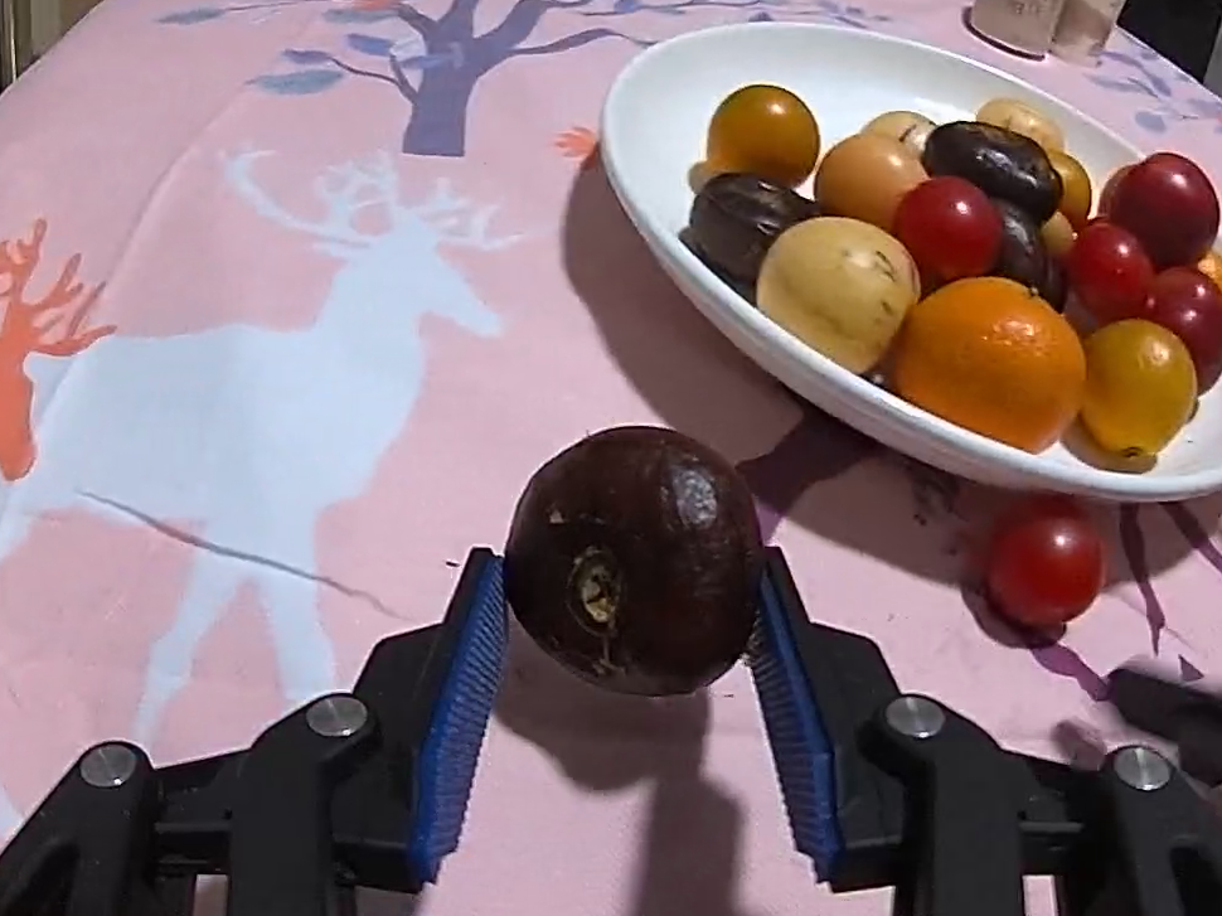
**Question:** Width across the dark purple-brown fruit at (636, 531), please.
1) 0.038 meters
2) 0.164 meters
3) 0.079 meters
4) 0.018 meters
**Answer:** 1

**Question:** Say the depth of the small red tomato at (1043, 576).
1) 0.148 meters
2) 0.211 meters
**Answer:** 1

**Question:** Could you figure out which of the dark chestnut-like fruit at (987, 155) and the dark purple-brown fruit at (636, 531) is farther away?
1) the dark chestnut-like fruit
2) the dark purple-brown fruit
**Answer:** 1

